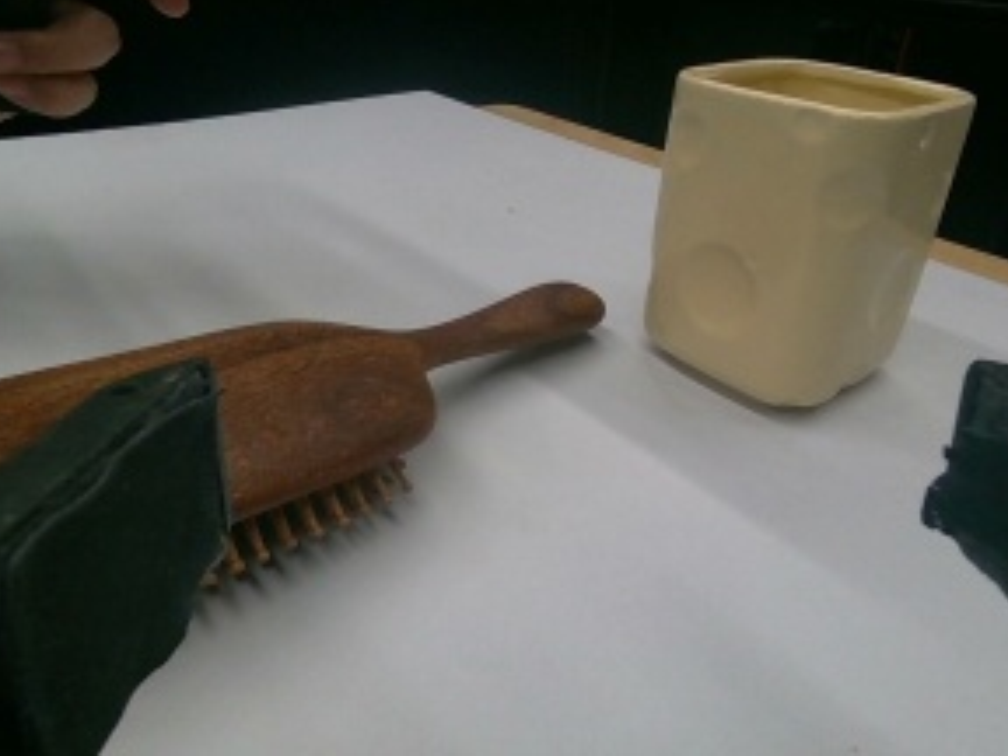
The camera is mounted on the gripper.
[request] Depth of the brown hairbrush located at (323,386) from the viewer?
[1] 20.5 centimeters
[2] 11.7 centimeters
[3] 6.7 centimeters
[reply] [1] 20.5 centimeters
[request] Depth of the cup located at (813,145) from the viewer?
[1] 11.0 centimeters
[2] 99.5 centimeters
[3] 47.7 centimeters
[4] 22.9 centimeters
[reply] [4] 22.9 centimeters
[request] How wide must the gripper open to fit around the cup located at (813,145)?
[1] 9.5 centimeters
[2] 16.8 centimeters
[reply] [1] 9.5 centimeters
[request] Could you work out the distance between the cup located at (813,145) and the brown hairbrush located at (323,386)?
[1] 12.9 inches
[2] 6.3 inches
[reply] [2] 6.3 inches
